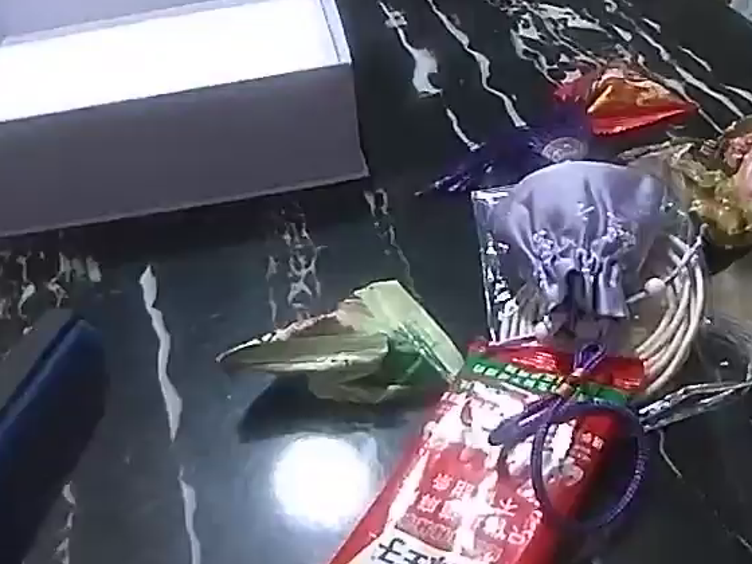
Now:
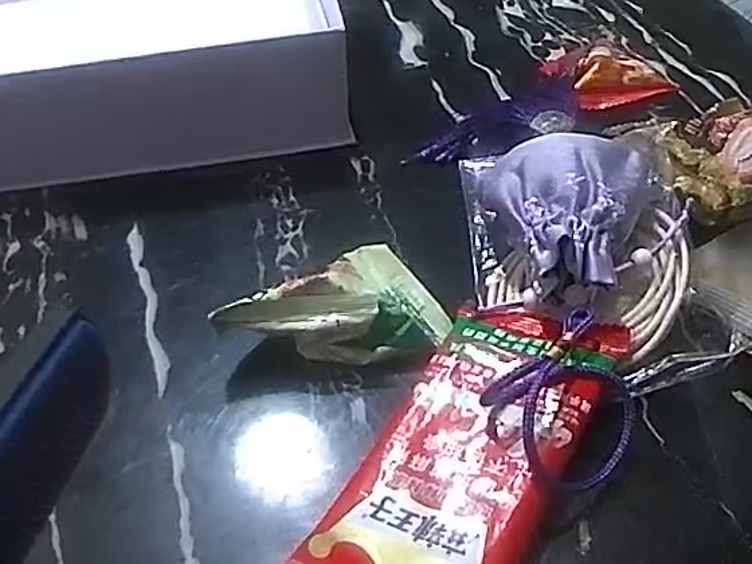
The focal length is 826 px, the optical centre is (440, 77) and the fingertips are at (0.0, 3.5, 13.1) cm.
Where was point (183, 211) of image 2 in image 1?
[196, 250]
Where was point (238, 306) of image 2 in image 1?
[246, 349]
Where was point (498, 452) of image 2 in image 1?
[508, 491]
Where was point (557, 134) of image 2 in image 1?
[568, 163]
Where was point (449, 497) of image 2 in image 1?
[458, 538]
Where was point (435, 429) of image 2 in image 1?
[445, 468]
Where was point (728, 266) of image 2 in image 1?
[745, 291]
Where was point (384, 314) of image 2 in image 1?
[395, 353]
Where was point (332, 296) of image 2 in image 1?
[341, 335]
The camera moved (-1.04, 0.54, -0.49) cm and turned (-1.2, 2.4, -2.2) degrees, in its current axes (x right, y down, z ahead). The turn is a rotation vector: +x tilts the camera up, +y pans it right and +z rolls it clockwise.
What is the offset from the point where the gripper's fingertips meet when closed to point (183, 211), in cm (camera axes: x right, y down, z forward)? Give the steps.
Match in image 1: (196, 250)
Lens distortion: small
Corrected for the turn = (196, 250) rotated by (1.2, -2.4, 2.2) degrees = (153, 224)
Disparity in x = 153 - 183 = -30 px
Pixels from centre = 153 - 440 = -287 px
Depth = (focal length · move right - pixels from centre · move ahead) / disparity = (826 · (-1.04) - (-287) · (-0.49)) / (-30) = (-859.04 - 140.63) / (-30) = -999.67 / (-30) = 33.3 cm
Right of the camera ≈ -10.8 cm
Down from the camera ≈ 5.6 cm
Offset = (right, down, depth) - fingertips = (-10.8, 5.6, 33.3) - (0.0, 3.5, 13.1) = (-10.8, 2.1, 20.2) cm
Between the fingers? no
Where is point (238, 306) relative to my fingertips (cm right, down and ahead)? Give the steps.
Match in image 1: (246, 349)
Lens distortion: noticeable, but triangulation still works here
Corrected for the turn = (246, 349) rotated by (1.2, -2.4, 2.2) degrees = (200, 325)
Disparity in x = 200 - 238 = -38 px
Pixels from centre = 200 - 440 = -240 px
Depth = (focal length · move right - pixels from centre · move ahead) / disparity = (826 · (-1.04) - (-240) · (-0.49)) / (-38) = (-859.04 - 117.6) / (-38) = -976.64 / (-38) = 25.7 cm
Right of the camera ≈ -6.6 cm
Down from the camera ≈ 7.5 cm
Offset = (right, down, depth) - fingertips = (-6.6, 7.5, 25.7) - (0.0, 3.5, 13.1) = (-6.6, 4.0, 12.6) cm
Between the fingers? no
